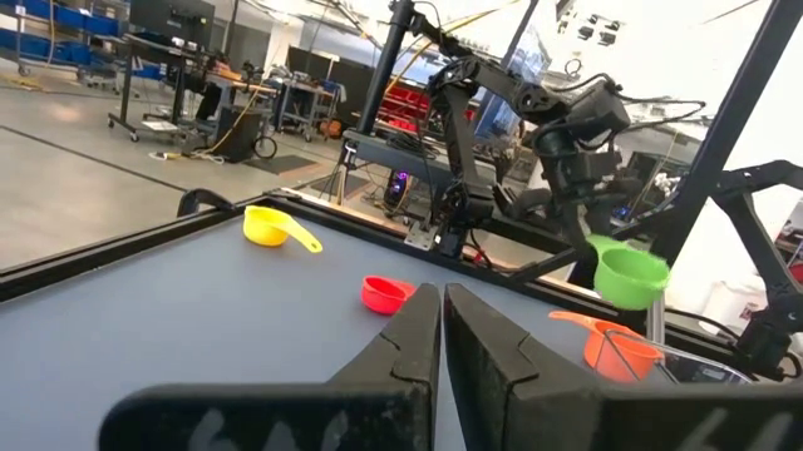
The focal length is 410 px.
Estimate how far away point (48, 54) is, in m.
4.43
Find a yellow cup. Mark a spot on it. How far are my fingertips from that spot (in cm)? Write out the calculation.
Where the fingertips would meet: pixel (442, 300), depth ≈ 11.0 cm
Yellow cup: pixel (269, 224), depth ≈ 60.8 cm
Ahead = object depth − fingertip depth = 60.8 − 11.0 = 49.8 cm
Right of the fingertips ≈ -21.3 cm
Down from the fingertips ≈ -2.6 cm
Total distance = √(ahead² + right² + down²) = √(49.8² + (-21.3)² + (-2.6)²) = 54.2 cm
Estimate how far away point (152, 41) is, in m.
4.11
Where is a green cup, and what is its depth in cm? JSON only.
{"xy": [631, 277], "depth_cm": 51.0}
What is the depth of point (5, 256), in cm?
184.3
